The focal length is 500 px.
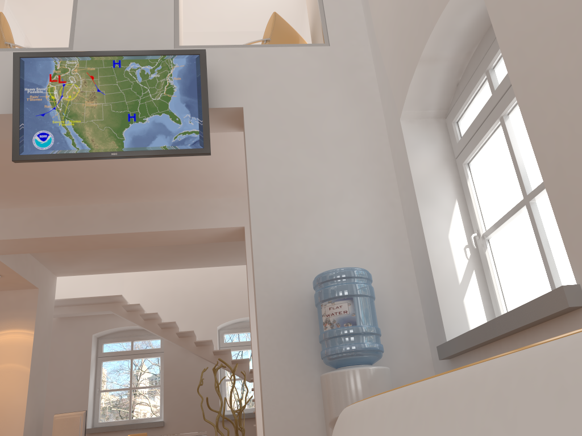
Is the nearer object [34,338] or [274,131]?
[274,131]

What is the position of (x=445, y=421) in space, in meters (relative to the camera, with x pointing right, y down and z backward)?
(0.20, 0.26, -0.64)

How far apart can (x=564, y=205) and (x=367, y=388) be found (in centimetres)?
143

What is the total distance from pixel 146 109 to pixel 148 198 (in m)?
2.59

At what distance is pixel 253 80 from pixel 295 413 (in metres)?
2.54

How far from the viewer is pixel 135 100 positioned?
3.72 m

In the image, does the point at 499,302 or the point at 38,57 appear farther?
the point at 38,57

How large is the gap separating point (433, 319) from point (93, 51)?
3075mm

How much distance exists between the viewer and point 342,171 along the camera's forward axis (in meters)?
3.81

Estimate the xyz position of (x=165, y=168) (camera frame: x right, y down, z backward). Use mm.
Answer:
(-1376, -540, -5536)

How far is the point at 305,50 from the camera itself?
425 centimetres

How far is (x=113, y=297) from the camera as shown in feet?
28.3

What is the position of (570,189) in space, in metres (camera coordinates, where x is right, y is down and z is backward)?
(1.03, -0.11, -1.85)

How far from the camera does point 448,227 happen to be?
3.35 meters

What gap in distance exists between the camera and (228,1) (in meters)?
4.43

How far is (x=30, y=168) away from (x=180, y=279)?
497 cm

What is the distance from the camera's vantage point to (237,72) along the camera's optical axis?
4100 millimetres

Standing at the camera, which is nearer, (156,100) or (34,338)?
(156,100)

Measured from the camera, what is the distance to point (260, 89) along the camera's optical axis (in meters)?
4.05

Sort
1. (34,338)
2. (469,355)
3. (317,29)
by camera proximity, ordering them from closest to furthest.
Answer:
(469,355) → (317,29) → (34,338)

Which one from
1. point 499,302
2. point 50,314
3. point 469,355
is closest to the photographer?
point 469,355

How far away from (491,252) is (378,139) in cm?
128

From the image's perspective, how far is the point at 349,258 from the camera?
3.53m
